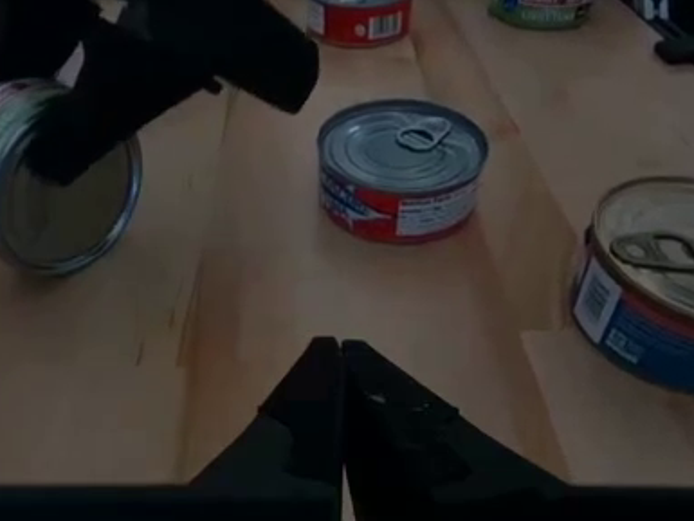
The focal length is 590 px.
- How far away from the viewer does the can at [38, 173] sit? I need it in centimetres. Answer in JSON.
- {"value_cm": 22.5}
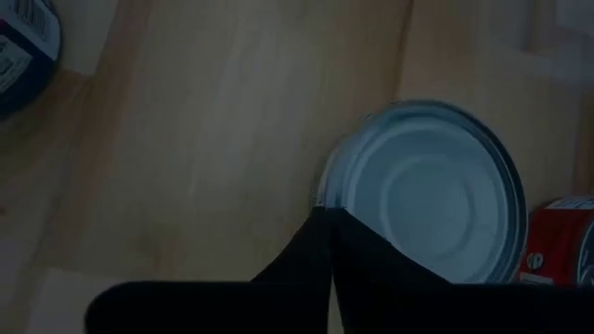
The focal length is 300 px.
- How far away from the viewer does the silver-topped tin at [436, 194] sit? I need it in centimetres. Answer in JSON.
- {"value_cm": 12.1}
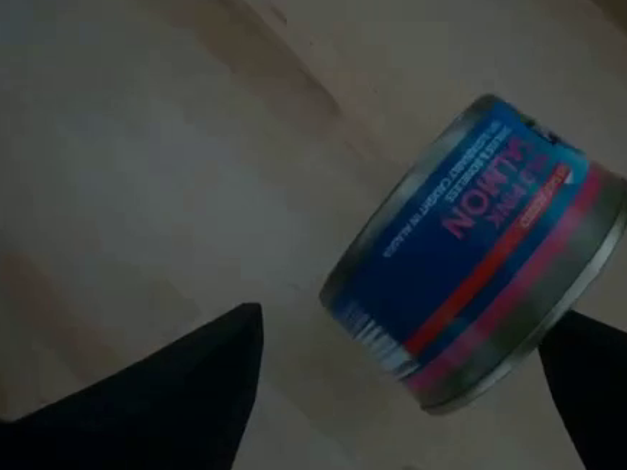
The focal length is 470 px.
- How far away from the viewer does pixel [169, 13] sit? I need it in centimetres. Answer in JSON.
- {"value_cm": 19.1}
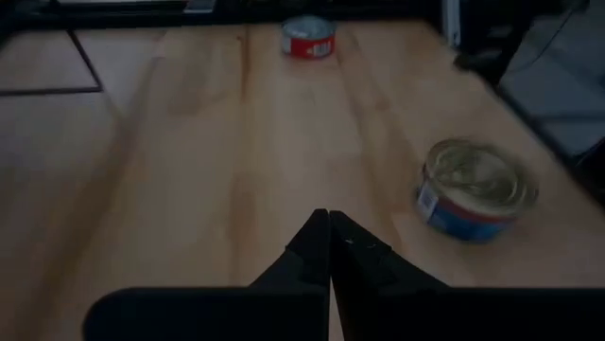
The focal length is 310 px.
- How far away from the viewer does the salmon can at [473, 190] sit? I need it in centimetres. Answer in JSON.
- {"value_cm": 23.8}
